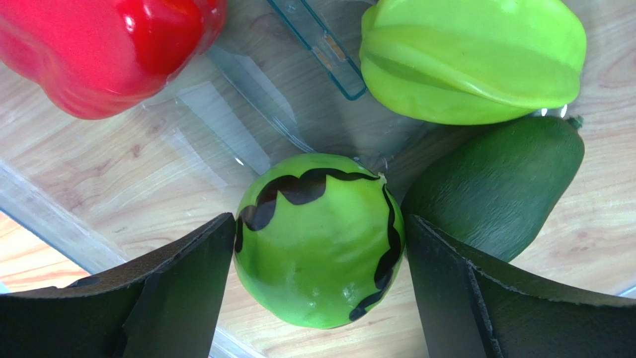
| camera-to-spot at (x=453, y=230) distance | 145 mm. |
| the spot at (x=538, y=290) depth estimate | 69 mm. |
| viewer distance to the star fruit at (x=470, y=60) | 118 mm. |
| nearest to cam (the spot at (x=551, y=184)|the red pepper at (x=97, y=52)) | The red pepper at (x=97, y=52). |
